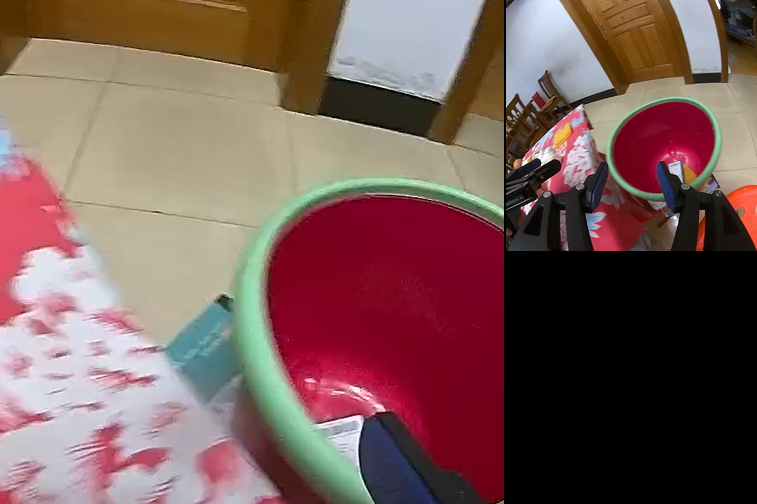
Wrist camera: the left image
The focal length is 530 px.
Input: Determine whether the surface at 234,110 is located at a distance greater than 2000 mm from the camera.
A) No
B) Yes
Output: A
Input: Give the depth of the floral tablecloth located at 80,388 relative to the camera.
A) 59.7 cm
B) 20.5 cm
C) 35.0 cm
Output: B
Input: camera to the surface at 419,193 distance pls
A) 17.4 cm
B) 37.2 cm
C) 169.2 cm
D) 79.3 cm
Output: B
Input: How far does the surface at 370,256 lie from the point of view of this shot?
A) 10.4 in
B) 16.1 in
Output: B
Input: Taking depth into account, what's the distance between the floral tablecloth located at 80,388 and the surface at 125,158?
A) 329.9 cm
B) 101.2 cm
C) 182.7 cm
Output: B
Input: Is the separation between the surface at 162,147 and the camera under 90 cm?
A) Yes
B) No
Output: B
